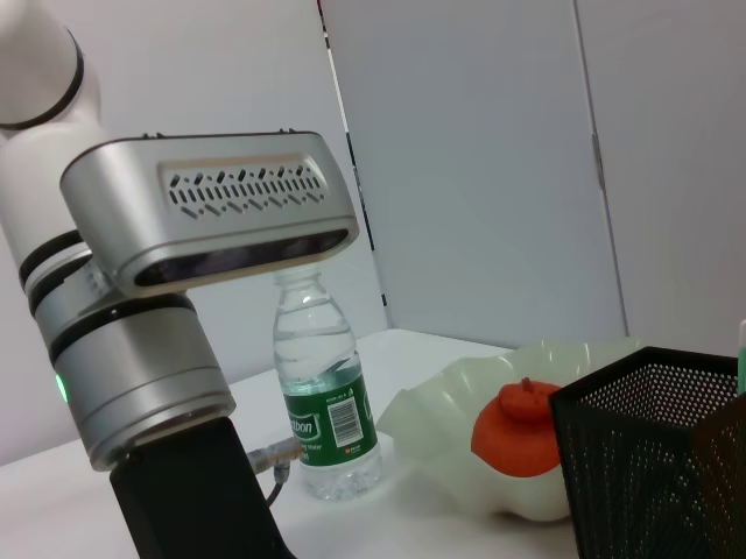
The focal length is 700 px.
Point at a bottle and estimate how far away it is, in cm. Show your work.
Position in the image: (317, 360)
Edges: (283, 392), (361, 374)
Size in the image = √((361 - 283)² + (392 - 374)²) = 80 px
Physical size ≈ 5.7 cm
Distance = focal length · physical size / size in the image = 700 · 5.7 / 80 = 49.9 cm
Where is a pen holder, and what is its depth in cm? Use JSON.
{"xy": [651, 427], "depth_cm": 27.4}
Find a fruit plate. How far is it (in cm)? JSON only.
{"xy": [428, 419], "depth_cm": 52.6}
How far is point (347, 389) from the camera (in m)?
0.50
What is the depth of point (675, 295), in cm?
57.8
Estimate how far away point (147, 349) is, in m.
0.27
